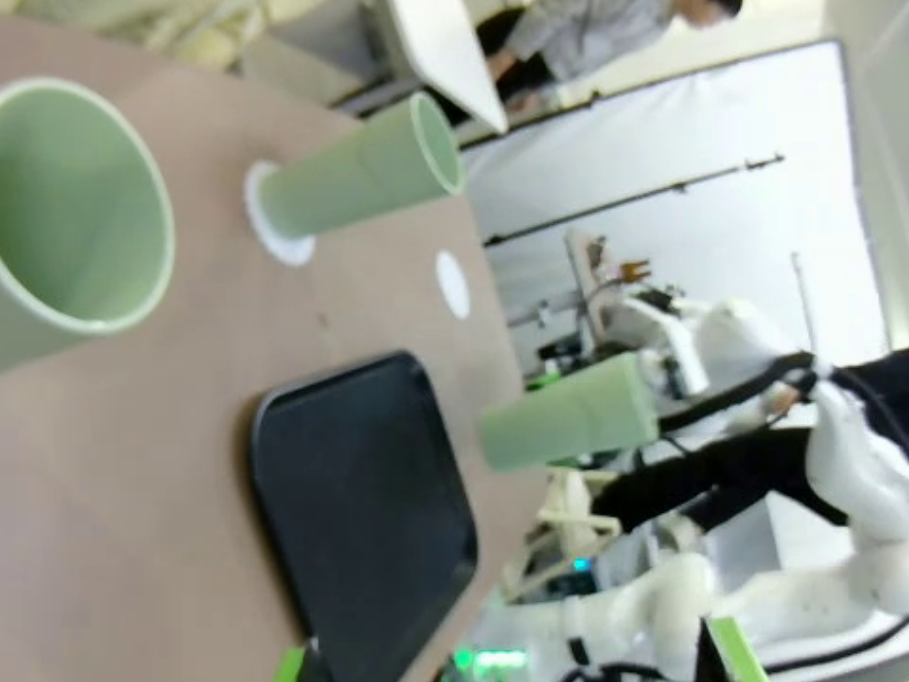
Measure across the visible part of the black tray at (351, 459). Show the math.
Real span ≈ 26.3 cm
Edges: (323, 377), (412, 659)
Apparent span = √((412 − 323)² + (659 − 377)²) = 296 px
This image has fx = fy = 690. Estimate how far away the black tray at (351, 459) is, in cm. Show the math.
Distance from the camera = focal length × real span ÷ apparent span = 690 × 26.3 ÷ 296 = 61.3 cm
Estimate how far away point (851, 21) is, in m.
2.898
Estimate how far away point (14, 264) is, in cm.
23.6
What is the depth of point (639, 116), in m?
2.556
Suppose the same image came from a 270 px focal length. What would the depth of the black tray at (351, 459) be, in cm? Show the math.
Distance from the camera = focal length × real span ÷ apparent span = 270 × 26.3 ÷ 296 = 24.0 cm
